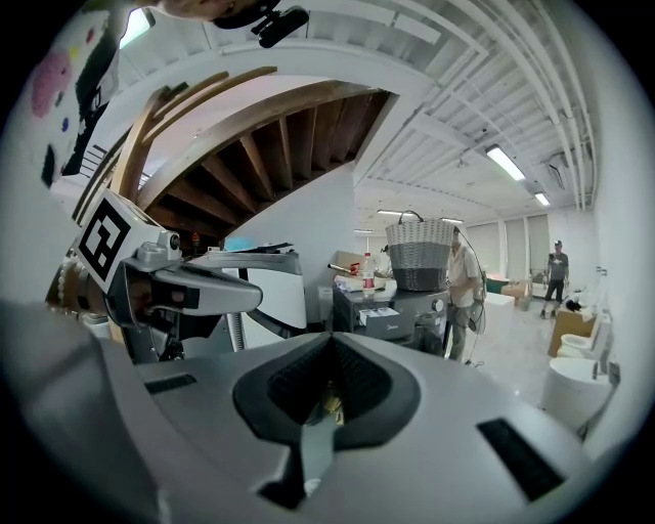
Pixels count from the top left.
Question: How far does the spot at (305, 281) lie from the point of view of this shot? (in inches) Tell me briefly.
Answer: I'd say 79.8 inches.

Question: i need the depth for the spot at (345, 124)
(in inches) Tell me briefly.
Answer: Maybe 50.2 inches.

Question: Estimate the real-world distance between the spot at (305, 281) and the spot at (435, 246). (in inches) Tell me briefly.
Answer: Looks like 63.6 inches.

Question: If I'm looking through this camera, how far away is the spot at (435, 246)? (in inches) Tell me briefly.
Answer: Close to 30.2 inches.

Question: Roughly how far is the spot at (379, 297) from the spot at (209, 171) in the actual scene? (in inches) Tell me briefly.
Answer: My estimate is 50.8 inches.

Question: Of the spot at (439, 231) and the spot at (348, 258), which sits deeper in the scene? Tell me briefly.
Answer: The spot at (348, 258) is farther.

Question: What is the distance between the camera and the spot at (209, 171)? (in inches) Tell me briefly.
Answer: 30.2 inches.

Question: Compute the depth of the spot at (379, 297) in camera coordinates. (in inches) Tell me briefly.
Answer: 29.5 inches.

